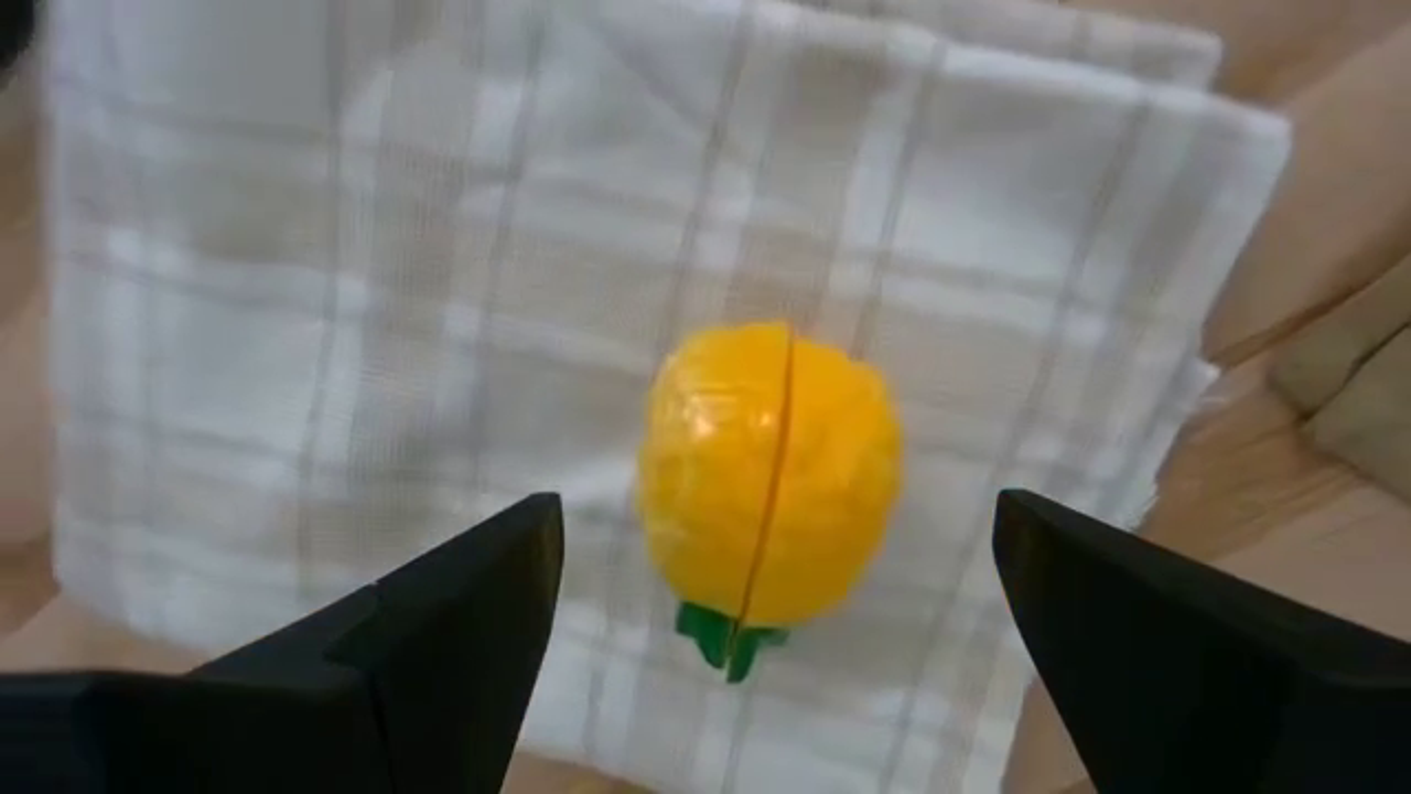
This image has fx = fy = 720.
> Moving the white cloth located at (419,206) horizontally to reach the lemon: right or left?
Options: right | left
right
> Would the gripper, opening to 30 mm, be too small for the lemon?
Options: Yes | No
Yes
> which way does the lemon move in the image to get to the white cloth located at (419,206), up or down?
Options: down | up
up
